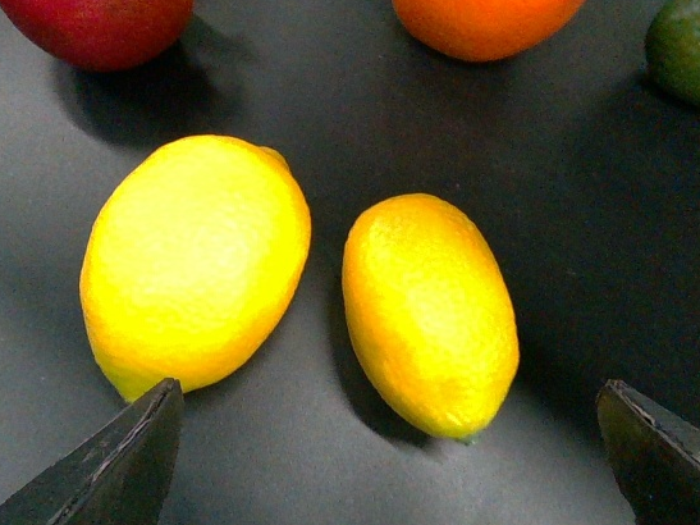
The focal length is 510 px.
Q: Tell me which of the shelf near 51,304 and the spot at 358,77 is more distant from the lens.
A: spot at 358,77
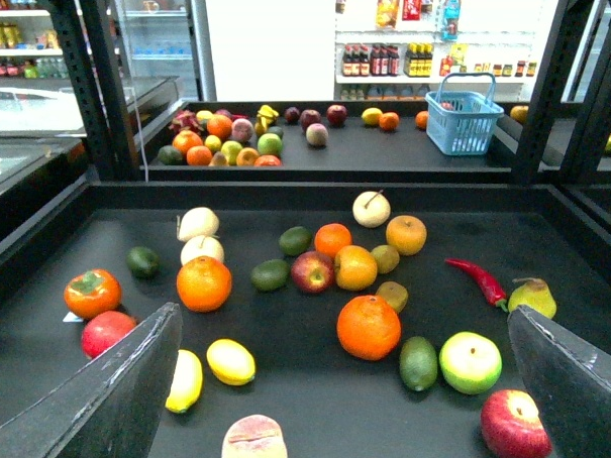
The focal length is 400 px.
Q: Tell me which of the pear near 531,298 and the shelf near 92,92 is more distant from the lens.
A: shelf
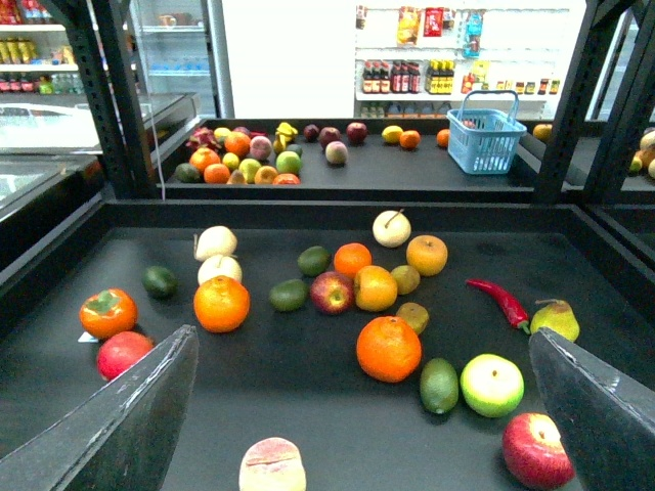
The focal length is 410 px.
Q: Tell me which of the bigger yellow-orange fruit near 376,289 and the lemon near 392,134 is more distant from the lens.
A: lemon
